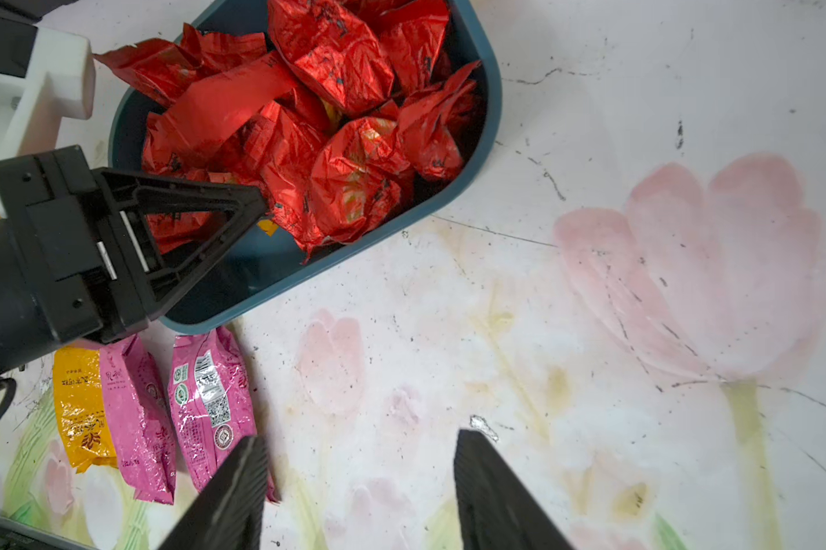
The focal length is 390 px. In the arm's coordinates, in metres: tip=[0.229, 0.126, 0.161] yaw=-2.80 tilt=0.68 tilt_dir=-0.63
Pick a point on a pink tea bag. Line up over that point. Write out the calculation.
Pink tea bag: pixel (209, 388)
Going straight down, the gripper lands at: (464, 345)
Gap right in the picture ≈ -0.178 m
Gap up in the picture ≈ -0.040 m
Picture right, in the arm's axes = (cos(yaw), sin(yaw)) = (cos(-2.80), sin(-2.80)) = (-0.942, -0.335)
Picture up, in the arm's axes = (-sin(yaw), cos(yaw)) = (0.335, -0.942)
Move = gap right · picture right + gap up · picture up = -0.178 · (-0.942, -0.335) + (-0.040) · (0.335, -0.942) = (0.154, 0.097) m
Target = tip + move = (0.229, 0.126) + (0.154, 0.097) = (0.383, 0.223) m
Distance to move = √(0.154² + 0.097²) = 0.182 m
Lined up before the move (within 0.02 m)? 0.182 ≥ 0.02, so no
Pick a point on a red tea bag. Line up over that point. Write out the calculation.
Red tea bag: pixel (329, 46)
Going straight down, the gripper lands at: (464, 345)
Gap right in the picture ≈ -0.056 m
Gap up in the picture ≈ 0.151 m
Picture right, in the arm's axes = (cos(yaw), sin(yaw)) = (cos(-2.80), sin(-2.80)) = (-0.942, -0.335)
Picture up, in the arm's axes = (-sin(yaw), cos(yaw)) = (0.335, -0.942)
Move = gap right · picture right + gap up · picture up = -0.056 · (-0.942, -0.335) + 0.151 · (0.335, -0.942) = (0.103, -0.123) m
Target = tip + move = (0.229, 0.126) + (0.103, -0.123) = (0.332, 0.003) m
Distance to move = √(0.103² + (-0.123)²) = 0.160 m
Lined up before the move (within 0.02 m)? 0.160 ≥ 0.02, so no
